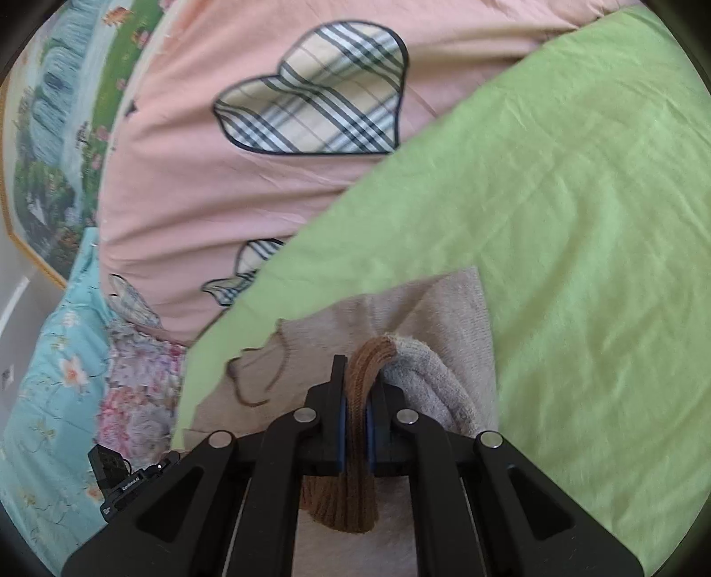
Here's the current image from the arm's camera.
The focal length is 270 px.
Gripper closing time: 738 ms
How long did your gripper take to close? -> Your gripper took 738 ms to close.
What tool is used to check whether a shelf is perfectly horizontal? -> A spirit level
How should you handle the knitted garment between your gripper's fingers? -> Hold it gently but securely and move it slowly so the knit doesn't stretch or snag.
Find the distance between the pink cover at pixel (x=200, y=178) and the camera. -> Along the camera's viewing axis, the pink cover at pixel (x=200, y=178) is 274 mm out.
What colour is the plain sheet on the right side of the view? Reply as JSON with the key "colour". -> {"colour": "light green"}
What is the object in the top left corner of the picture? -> It is a framed picture of a landscape with a waterfall.
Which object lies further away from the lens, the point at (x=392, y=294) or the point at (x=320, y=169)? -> Of the point at (x=392, y=294) and the point at (x=320, y=169), the one sitting further away is the point at (x=320, y=169).
